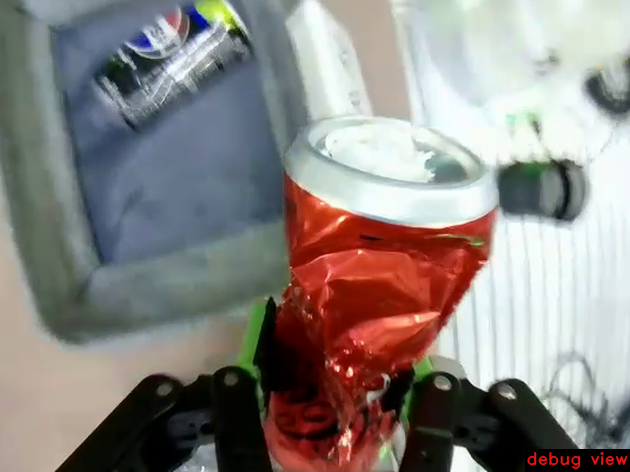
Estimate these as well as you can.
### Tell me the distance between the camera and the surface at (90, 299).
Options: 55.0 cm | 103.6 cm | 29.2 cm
29.2 cm

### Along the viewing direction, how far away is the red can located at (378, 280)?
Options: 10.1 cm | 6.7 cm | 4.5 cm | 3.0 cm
10.1 cm

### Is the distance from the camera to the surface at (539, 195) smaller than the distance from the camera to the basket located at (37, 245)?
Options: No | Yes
No

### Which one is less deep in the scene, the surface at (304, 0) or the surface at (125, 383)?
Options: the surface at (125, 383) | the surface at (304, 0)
the surface at (304, 0)

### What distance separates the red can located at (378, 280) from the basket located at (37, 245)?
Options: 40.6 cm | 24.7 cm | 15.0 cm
24.7 cm

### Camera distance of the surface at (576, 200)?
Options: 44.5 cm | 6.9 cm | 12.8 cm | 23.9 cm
44.5 cm

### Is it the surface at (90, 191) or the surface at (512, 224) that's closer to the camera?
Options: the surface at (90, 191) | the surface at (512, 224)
the surface at (90, 191)

